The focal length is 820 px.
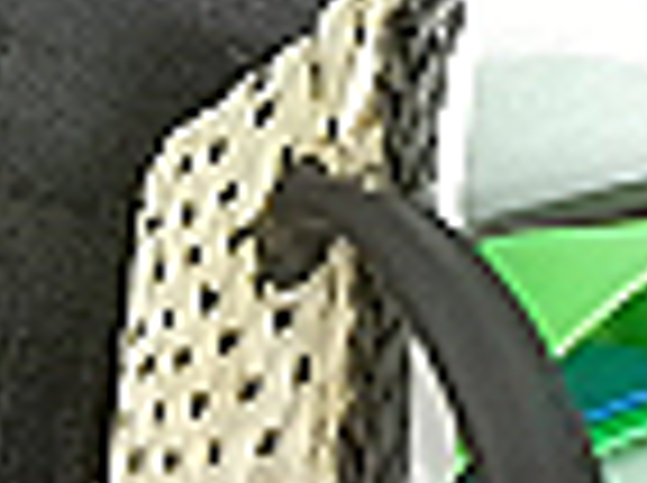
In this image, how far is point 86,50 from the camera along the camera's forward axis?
1.260 ft

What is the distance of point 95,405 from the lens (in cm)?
36.6

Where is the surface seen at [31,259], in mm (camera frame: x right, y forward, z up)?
(-128, 359, -8)

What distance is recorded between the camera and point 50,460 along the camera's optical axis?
1.160 feet

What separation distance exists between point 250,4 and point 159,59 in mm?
62

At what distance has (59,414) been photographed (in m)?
0.357

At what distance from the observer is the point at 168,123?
0.400 m

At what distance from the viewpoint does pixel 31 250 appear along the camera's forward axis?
36.0 centimetres

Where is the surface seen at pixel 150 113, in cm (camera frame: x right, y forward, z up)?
(-8.3, 39.7, 6.1)

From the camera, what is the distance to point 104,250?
0.376 metres

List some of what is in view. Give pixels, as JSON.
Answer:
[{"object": "basket", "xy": [232, 423]}, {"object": "dark loop handle", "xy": [496, 396]}]

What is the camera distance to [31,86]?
36.9cm
